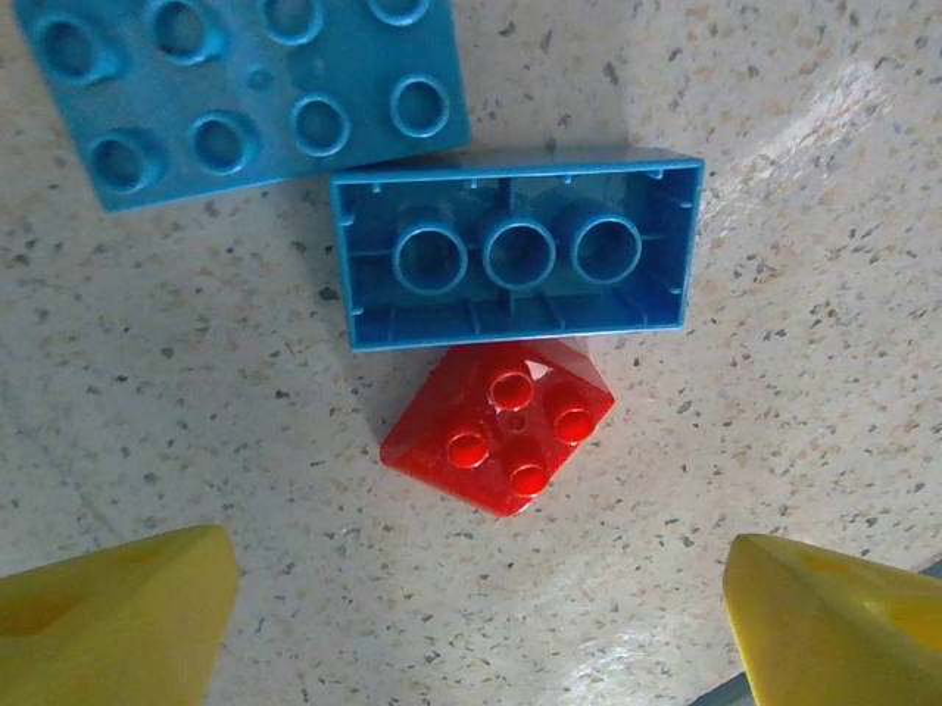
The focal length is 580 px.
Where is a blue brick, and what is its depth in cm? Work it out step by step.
Location: (187, 96)
Endpoints: (58, 105), (464, 105)
Apparent span = 464 - 58 = 406 px
Physical span ≈ 6.3 cm
Distance from the camera = focal length × physical span / apparent span = 580 × 6.3 / 406 = 9.0 cm
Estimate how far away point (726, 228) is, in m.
0.127
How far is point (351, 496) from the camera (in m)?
0.149
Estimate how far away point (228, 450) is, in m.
0.140
